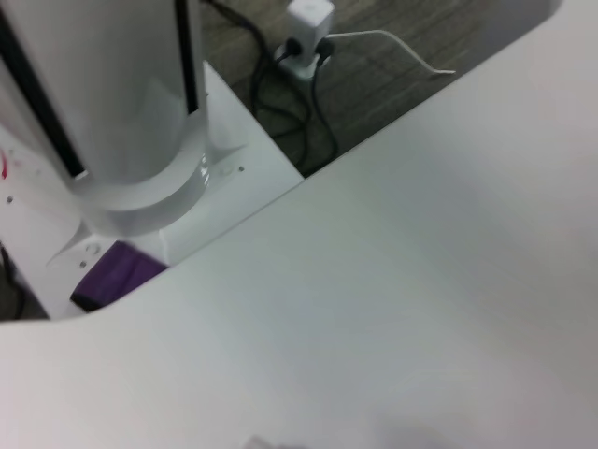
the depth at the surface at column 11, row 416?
22.9 cm
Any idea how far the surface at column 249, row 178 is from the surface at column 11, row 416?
62.0 cm
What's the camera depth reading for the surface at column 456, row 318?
26.7 cm
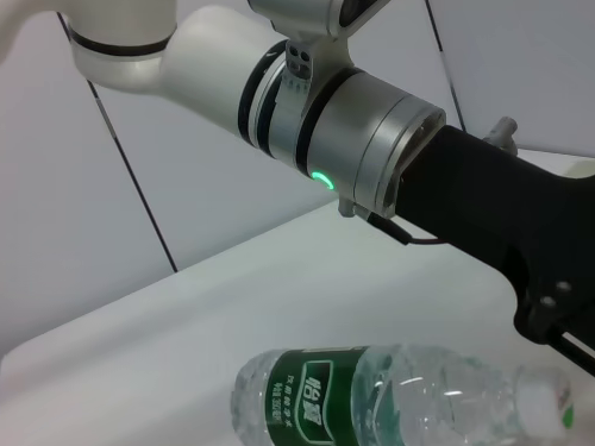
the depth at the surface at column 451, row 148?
31.4 cm
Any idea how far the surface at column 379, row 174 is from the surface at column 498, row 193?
5.1 cm
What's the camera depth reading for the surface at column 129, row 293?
83.7 cm
